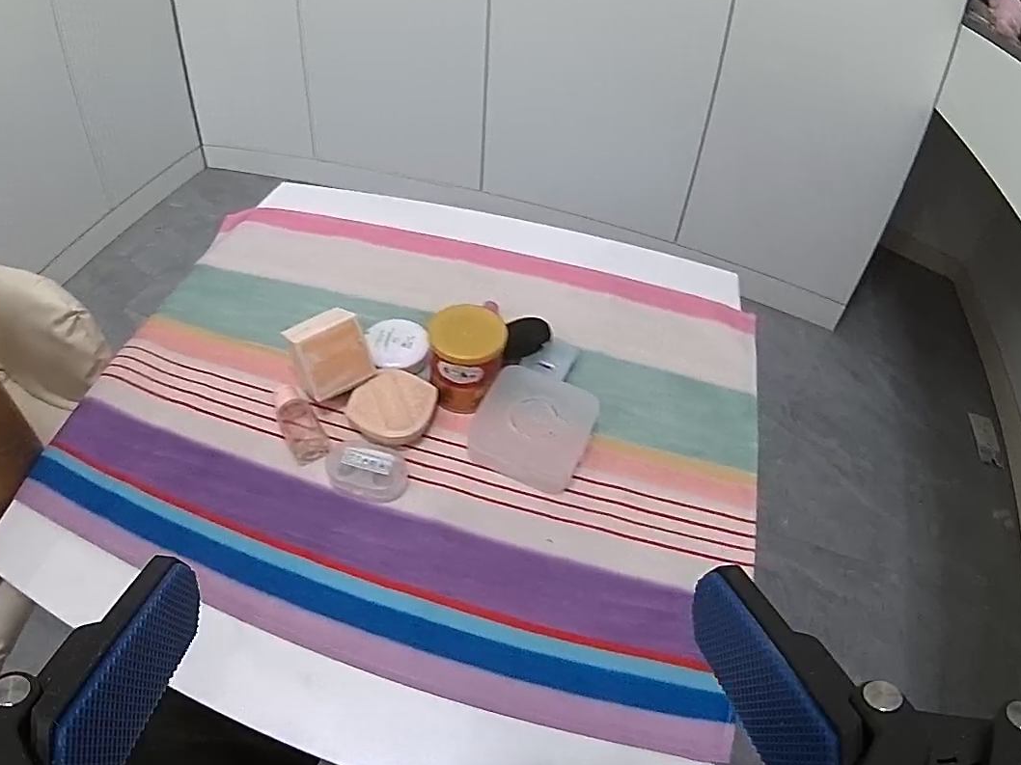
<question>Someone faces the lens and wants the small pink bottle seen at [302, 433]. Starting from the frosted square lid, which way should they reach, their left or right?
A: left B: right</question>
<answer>B</answer>
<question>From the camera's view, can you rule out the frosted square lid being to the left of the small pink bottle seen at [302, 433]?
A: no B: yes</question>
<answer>B</answer>
